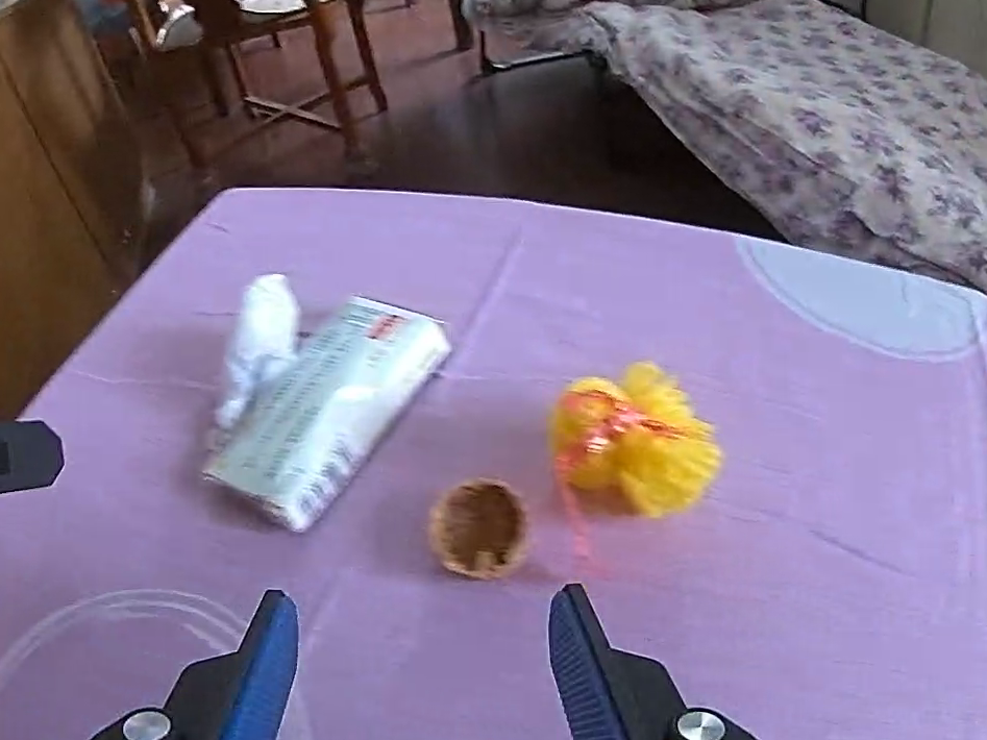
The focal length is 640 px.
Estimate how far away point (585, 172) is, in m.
1.238
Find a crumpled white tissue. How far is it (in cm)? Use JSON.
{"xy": [263, 344], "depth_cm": 24.0}
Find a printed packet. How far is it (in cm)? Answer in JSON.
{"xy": [328, 422], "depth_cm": 23.0}
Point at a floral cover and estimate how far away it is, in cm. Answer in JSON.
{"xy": [892, 162], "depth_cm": 54.9}
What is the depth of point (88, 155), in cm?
110.2
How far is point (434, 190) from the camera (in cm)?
129.2
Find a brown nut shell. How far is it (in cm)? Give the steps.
Location: (478, 526)
Endpoints: (478, 479), (478, 580)
Apparent size = 580 - 479 = 101 px
Physical size ≈ 3.2 cm
Depth = focal length * physical size / apparent size = 640 * 3.2 / 101 = 20.3 cm
